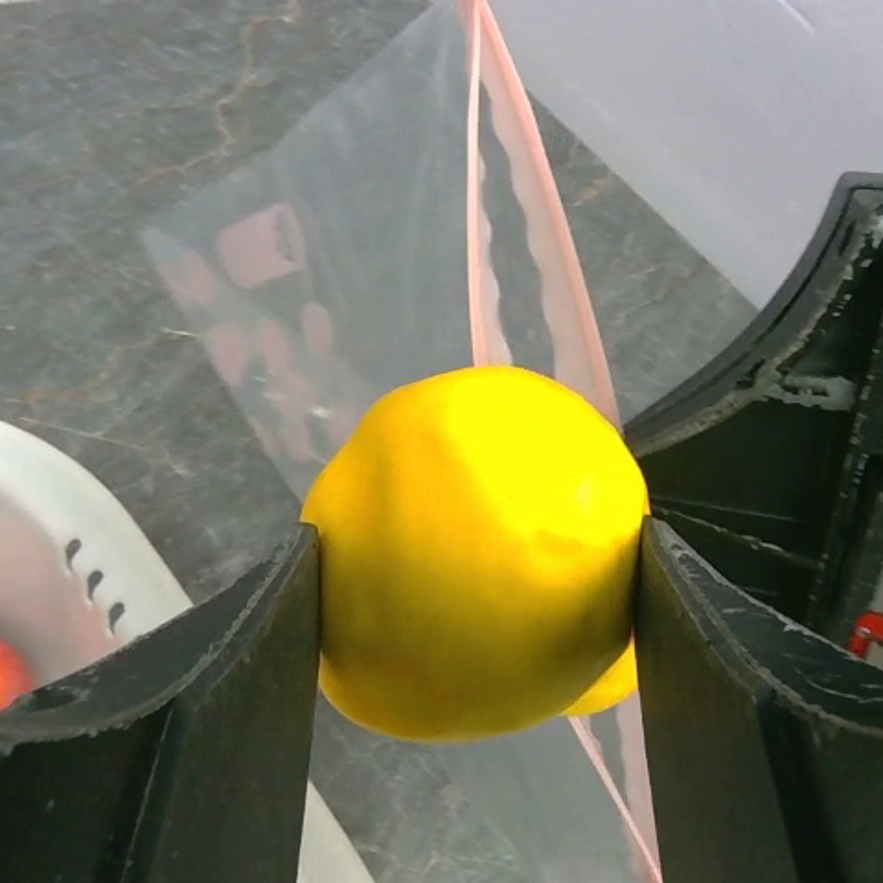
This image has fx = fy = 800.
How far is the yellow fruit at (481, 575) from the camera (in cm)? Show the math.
Physical size ≈ 6.3 cm
Edges: (459, 370), (499, 732)
Apparent size = √((499 - 459)² + (732 - 370)²) = 364 px
Depth = focal length × physical size / apparent size = 800 × 6.3 / 364 = 13.8 cm
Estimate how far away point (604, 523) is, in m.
0.131
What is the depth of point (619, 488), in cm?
13.5
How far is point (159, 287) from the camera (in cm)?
45.8
